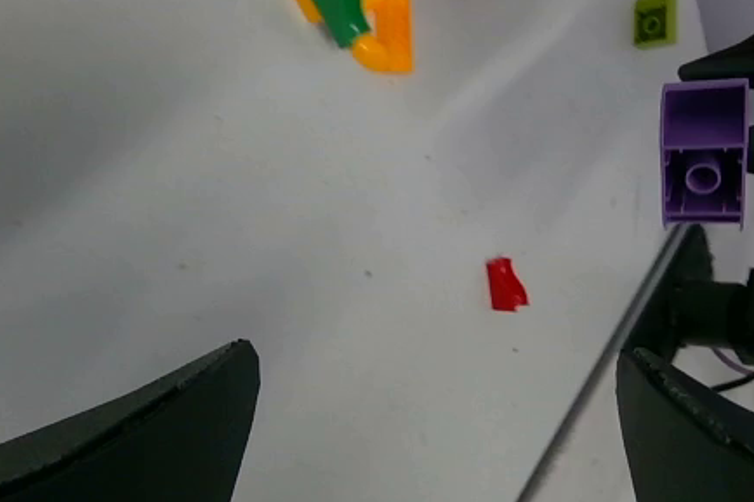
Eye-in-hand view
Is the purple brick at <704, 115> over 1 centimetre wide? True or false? true
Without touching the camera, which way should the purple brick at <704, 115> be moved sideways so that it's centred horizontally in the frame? left
